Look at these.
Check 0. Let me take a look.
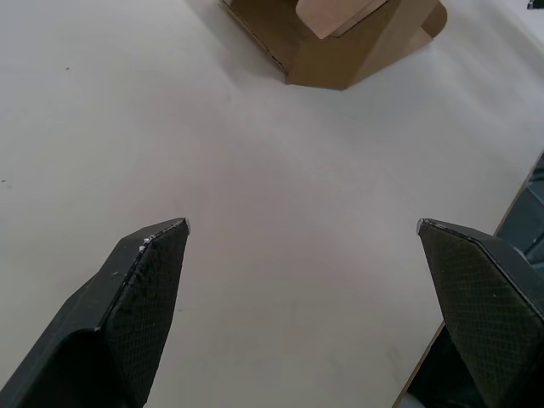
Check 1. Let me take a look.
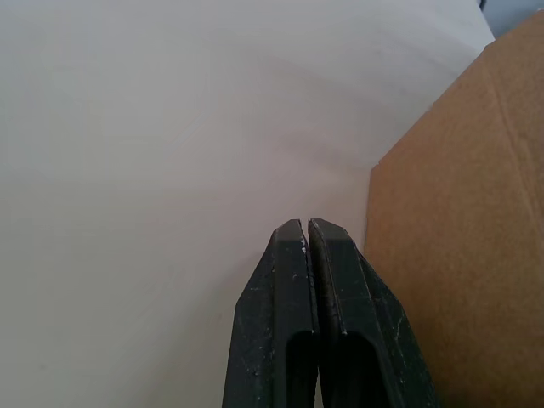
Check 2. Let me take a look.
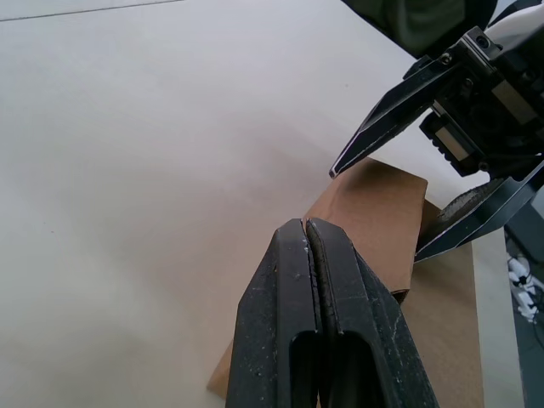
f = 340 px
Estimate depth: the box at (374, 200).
The range from the camera to the box at (374, 200) is 12.5 cm.
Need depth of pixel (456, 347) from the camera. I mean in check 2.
Judging by eye, pixel (456, 347) is 11.1 cm from the camera.
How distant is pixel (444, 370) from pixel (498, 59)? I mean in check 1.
Pixel (444, 370) lies at a distance from pixel (498, 59) of about 7.8 cm.
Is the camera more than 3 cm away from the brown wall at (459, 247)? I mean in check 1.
Yep
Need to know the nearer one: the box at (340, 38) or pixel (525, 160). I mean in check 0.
Of pixel (525, 160) and the box at (340, 38), the one nearer the lens is the box at (340, 38).
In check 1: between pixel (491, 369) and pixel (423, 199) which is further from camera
Between pixel (491, 369) and pixel (423, 199), the one lying at greater depth is pixel (423, 199).
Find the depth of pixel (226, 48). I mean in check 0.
The distance from the camera to pixel (226, 48) is 20.2 cm.
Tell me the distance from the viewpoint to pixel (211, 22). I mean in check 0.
Pixel (211, 22) sits 20.5 cm from the camera.
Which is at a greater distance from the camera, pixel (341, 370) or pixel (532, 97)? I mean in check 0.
Between pixel (532, 97) and pixel (341, 370), the one that lies farther from the camera is pixel (532, 97).
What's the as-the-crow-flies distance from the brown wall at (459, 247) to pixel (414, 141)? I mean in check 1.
The brown wall at (459, 247) and pixel (414, 141) are 4.7 cm apart.
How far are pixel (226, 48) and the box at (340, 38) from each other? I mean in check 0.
Going straight from pixel (226, 48) to the box at (340, 38) covers 6.8 cm.
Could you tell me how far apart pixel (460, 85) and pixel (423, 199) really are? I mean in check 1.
Measured point to point, pixel (460, 85) and pixel (423, 199) are 3.5 cm apart.
